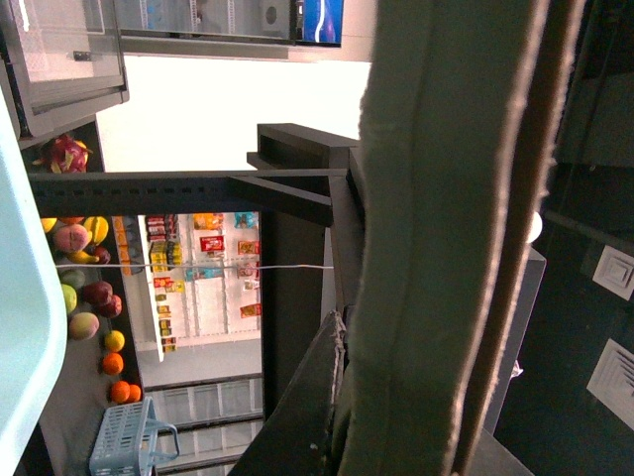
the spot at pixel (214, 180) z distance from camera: 0.61 m.
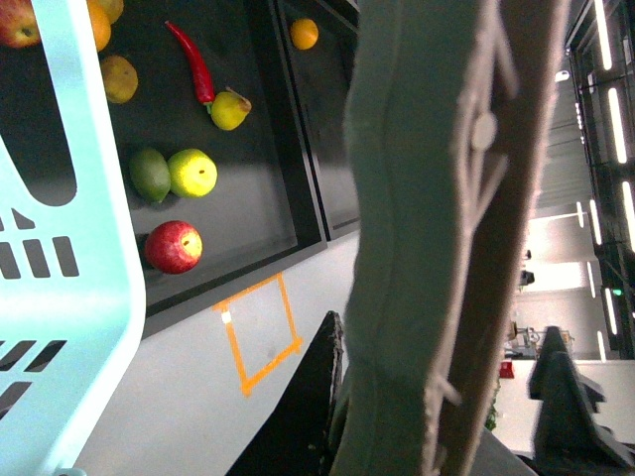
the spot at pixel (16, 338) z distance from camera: 0.22 m.
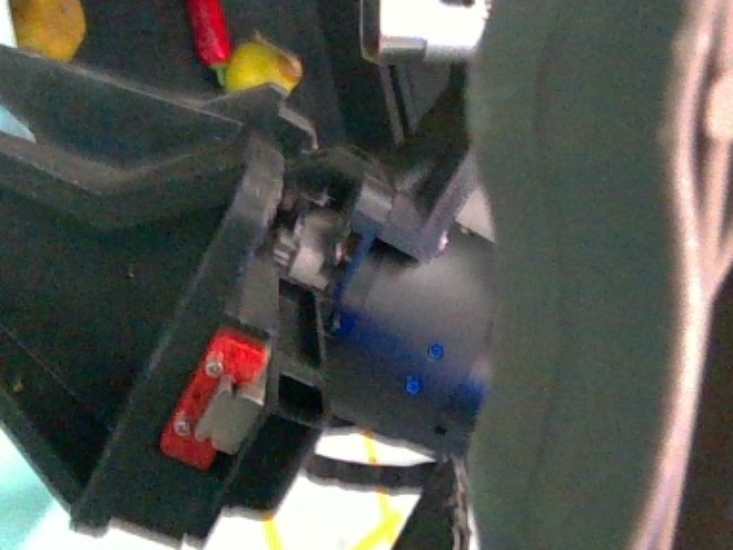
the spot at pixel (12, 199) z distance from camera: 0.11 m.
